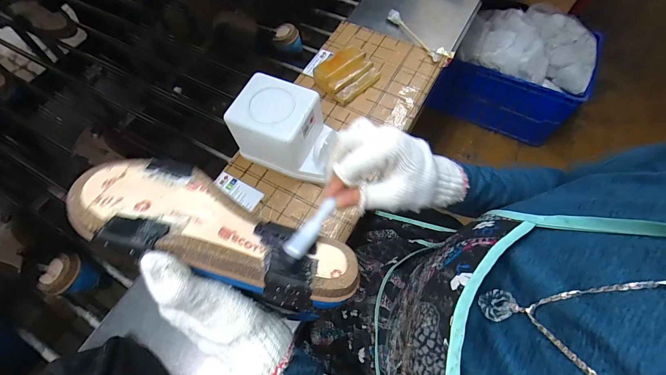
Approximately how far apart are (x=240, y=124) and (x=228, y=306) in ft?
0.855

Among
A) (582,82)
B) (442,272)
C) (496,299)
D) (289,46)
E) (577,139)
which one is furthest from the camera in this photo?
(577,139)

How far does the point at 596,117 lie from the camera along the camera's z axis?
1.452 metres

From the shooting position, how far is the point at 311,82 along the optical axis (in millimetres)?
579

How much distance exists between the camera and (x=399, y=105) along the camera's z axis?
54.0 cm

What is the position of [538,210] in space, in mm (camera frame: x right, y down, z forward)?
(156, 17, 228)

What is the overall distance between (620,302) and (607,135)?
1.765 meters

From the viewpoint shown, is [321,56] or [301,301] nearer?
[301,301]

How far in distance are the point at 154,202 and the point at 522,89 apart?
1421mm

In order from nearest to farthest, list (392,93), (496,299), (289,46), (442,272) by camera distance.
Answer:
(496,299) < (442,272) < (392,93) < (289,46)

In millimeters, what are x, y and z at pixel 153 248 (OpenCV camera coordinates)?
(-116, 40, 194)

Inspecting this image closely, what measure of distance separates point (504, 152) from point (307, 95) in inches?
52.09

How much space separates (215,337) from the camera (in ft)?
0.721

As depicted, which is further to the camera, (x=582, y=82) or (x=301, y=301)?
(x=582, y=82)

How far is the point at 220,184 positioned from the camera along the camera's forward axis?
0.488 meters

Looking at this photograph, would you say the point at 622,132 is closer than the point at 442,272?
No

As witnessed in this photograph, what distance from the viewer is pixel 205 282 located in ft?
0.696

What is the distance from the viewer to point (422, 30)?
0.646m

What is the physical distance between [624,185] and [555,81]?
4.307 ft

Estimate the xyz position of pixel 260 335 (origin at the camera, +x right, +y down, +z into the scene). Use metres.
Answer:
(-0.056, 0.114, 0.232)

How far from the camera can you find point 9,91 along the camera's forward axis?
67.2 centimetres

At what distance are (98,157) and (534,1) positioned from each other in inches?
61.52

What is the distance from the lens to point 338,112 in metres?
0.542
